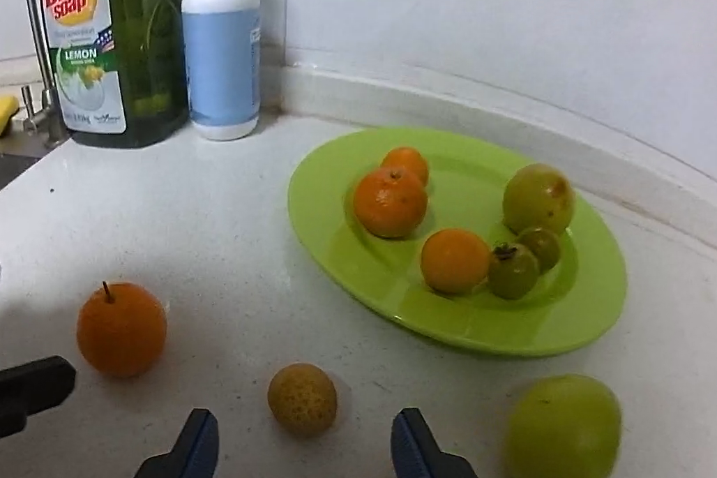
For the longest reach from an image edge to the white pump bottle located at x=222, y=37, should the arm enter from the left or right edge?
right
Suppose a leash fixed at the camera lets a toy go as far as the large green fruit located at x=562, y=437 at most. Could the toy get to the green dish soap bottle located at x=120, y=24?
no
Tapping the green dish soap bottle located at x=120, y=24 on its right edge sends it which way, toward the centre or away from the centre of the image?
away from the centre
Would the white pump bottle located at x=222, y=37 have a smaller row number than the large green fruit located at x=562, y=437 in an image array where row 0 is the top?
yes
From the camera's view, which of right or left makes the statement 'the white pump bottle located at x=222, y=37 lies to the ___ of the large green fruit located at x=562, y=437' untrue?
right
In the image, which direction should the small brown fruit located at x=301, y=400 be nudged to increase its distance from the green dish soap bottle located at x=120, y=24, left or right?
right
